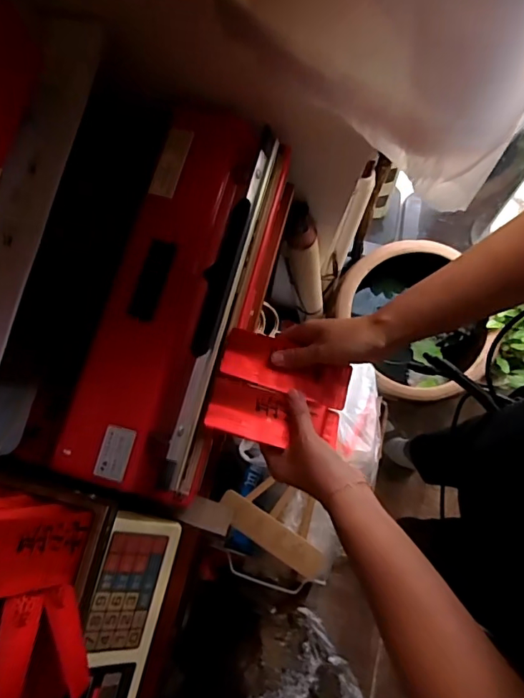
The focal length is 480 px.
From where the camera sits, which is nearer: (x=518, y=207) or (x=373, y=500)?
(x=373, y=500)

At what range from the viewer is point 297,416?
1.597ft

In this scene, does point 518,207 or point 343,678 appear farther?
point 518,207

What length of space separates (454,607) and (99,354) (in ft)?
1.313

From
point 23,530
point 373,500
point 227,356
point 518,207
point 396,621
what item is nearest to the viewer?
point 23,530

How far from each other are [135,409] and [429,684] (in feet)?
1.069

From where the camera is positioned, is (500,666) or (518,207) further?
(518,207)

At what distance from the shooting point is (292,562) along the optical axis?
0.634 meters

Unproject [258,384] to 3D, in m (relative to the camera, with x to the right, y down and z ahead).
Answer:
(-0.005, 0.036, 0.499)

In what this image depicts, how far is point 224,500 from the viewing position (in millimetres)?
648

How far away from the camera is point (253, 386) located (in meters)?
0.498

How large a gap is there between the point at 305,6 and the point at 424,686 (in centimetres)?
48.7

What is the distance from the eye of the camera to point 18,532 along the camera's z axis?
1.068ft

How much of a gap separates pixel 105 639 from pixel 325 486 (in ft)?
0.848

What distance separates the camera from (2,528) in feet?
1.025

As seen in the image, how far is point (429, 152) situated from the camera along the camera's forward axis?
1.257 ft

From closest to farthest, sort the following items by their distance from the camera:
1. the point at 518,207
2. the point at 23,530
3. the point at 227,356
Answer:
the point at 23,530 < the point at 227,356 < the point at 518,207

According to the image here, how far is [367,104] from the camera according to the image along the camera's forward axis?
38.7 cm

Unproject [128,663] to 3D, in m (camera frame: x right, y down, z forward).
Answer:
(-0.134, 0.315, 0.477)

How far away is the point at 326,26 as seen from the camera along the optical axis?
361 mm

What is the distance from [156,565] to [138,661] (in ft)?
0.304

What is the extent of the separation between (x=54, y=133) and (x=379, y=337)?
0.366 m

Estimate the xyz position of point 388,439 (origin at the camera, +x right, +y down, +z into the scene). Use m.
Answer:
(0.307, 0.222, 1.196)
